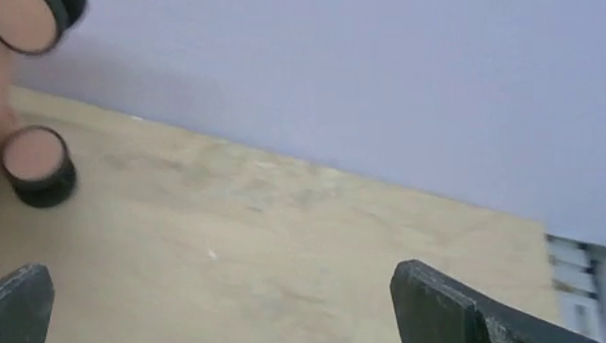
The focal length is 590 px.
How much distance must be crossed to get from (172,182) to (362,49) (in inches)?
7.94

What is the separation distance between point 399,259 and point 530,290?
11.1cm

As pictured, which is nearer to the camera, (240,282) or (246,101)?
(240,282)

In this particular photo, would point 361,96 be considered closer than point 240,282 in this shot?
No

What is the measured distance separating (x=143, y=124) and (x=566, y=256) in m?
0.418

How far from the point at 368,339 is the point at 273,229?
12.2 centimetres

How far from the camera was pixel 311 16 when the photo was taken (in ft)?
1.598

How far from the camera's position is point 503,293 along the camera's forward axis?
50.8 cm

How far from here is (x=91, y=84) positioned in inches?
22.36

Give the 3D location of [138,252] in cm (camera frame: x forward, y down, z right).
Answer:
(46.1, 6.6, -13.3)

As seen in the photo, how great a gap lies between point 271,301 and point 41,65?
1.092 feet

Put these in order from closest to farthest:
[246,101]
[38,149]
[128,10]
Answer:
1. [38,149]
2. [128,10]
3. [246,101]

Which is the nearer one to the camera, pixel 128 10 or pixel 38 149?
pixel 38 149

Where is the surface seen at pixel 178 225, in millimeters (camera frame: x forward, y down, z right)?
(489, 46, -106)

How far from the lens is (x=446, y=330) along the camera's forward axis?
0.378ft

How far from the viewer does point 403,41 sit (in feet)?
1.600

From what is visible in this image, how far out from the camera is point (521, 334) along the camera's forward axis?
9.5cm

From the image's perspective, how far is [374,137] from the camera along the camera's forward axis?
55.3cm

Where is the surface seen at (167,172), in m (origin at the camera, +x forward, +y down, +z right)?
(0.531, 0.001, -0.126)

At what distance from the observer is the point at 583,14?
453 millimetres

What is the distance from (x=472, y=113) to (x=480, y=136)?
0.082ft

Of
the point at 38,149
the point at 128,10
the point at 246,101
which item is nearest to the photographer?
the point at 38,149

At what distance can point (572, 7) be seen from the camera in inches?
17.77
